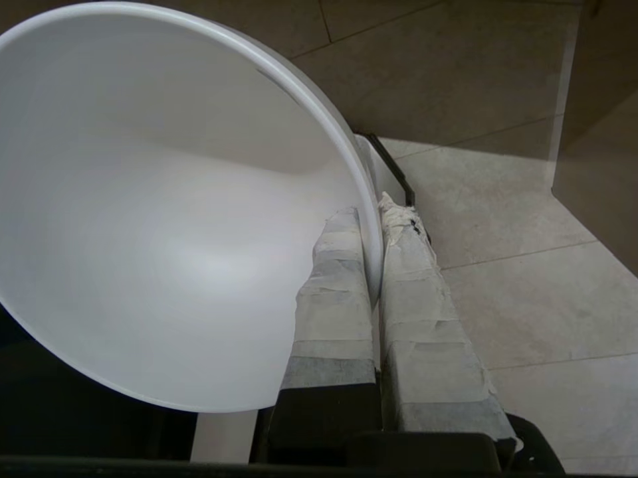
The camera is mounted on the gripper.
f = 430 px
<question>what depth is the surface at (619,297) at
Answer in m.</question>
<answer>approximately 1.098 meters</answer>
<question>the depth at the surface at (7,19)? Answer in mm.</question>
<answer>approximately 1003 millimeters</answer>
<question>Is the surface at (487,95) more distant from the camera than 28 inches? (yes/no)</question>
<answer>yes</answer>
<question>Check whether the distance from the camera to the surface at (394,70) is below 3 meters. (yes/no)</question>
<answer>yes</answer>
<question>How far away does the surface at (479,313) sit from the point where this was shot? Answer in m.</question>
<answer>approximately 1.217 meters</answer>
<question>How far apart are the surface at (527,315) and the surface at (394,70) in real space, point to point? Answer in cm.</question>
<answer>approximately 76.4 centimeters</answer>
